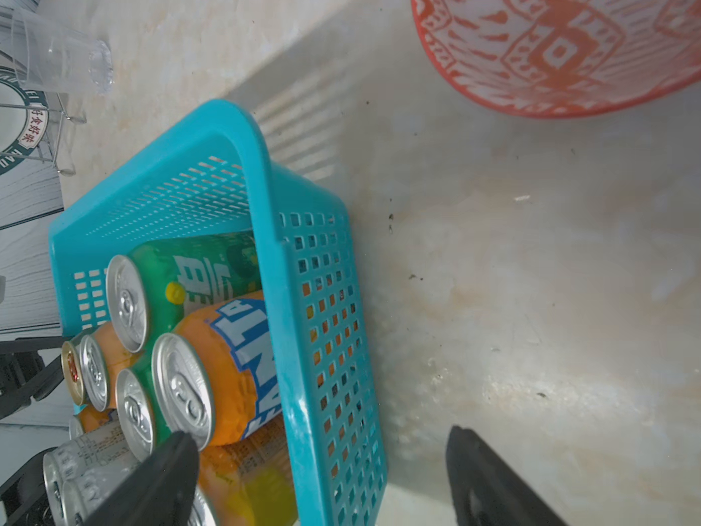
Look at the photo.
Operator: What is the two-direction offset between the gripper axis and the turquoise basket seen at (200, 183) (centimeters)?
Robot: left by 7.5 cm, up by 2.7 cm
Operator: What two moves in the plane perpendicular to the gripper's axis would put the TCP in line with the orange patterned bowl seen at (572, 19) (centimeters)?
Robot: right by 9.8 cm, up by 10.2 cm
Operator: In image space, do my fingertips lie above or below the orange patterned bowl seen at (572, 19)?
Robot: below
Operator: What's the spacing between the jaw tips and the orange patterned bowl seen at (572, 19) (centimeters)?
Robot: 17.1 cm
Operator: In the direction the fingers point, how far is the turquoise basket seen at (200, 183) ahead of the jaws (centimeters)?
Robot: 13.1 cm
